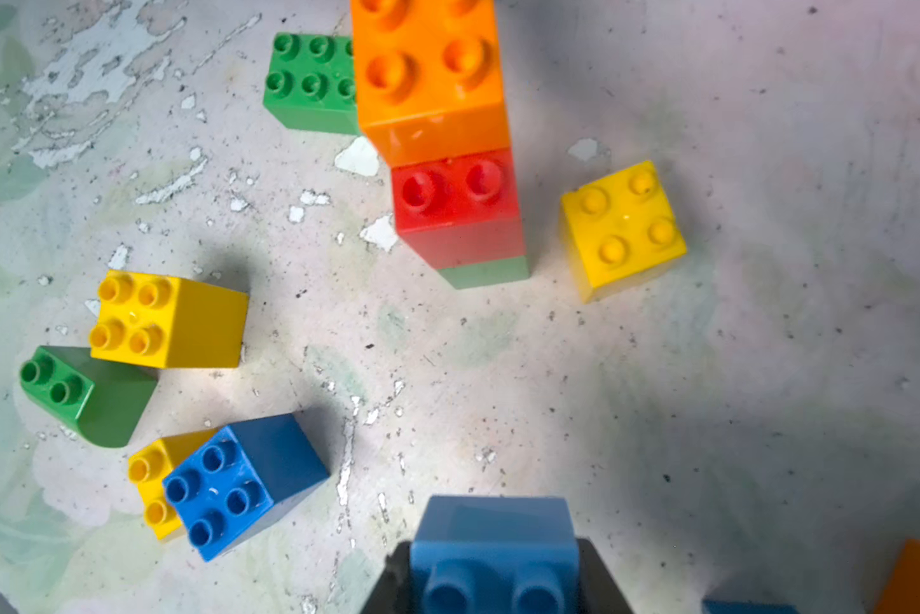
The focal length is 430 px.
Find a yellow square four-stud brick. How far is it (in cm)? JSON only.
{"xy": [622, 226], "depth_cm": 14.1}
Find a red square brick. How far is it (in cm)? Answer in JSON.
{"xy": [458, 209], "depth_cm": 10.7}
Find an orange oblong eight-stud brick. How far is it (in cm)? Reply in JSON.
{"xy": [428, 30], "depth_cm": 9.0}
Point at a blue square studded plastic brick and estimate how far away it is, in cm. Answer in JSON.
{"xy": [494, 585], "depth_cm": 7.9}
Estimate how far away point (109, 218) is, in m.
0.212
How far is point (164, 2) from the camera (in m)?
0.222
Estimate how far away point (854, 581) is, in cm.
15.4
